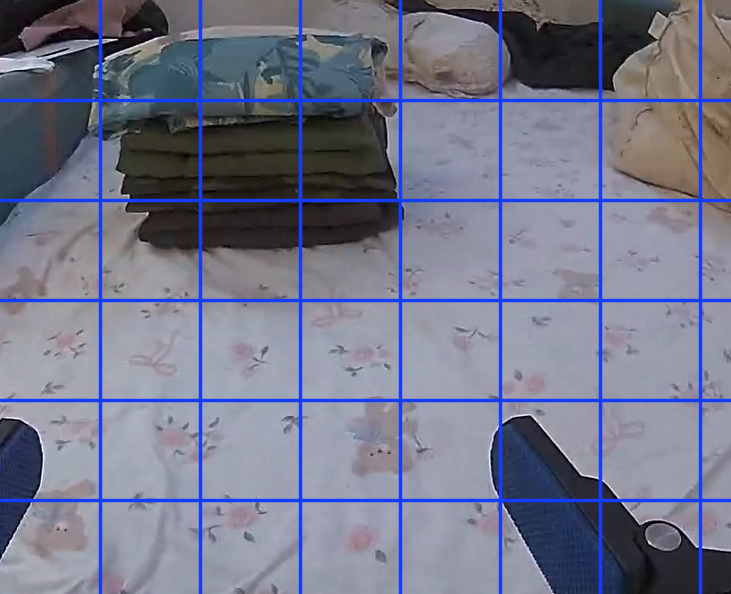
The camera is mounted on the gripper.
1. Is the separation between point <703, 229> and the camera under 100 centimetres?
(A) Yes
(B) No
A
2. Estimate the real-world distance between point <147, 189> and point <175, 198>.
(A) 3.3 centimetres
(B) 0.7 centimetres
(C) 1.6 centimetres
A
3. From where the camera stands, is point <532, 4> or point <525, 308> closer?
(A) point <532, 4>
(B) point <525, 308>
B
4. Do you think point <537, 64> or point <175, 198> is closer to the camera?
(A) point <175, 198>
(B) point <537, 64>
A
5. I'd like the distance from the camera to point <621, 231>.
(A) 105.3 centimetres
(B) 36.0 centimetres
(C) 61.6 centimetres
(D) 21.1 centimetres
C
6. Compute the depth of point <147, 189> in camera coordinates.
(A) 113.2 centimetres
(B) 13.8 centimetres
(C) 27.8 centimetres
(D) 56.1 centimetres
D
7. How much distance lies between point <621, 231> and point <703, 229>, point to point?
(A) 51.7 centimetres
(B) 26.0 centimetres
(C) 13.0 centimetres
C
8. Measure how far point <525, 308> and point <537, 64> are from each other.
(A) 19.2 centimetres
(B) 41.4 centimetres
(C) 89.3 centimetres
C
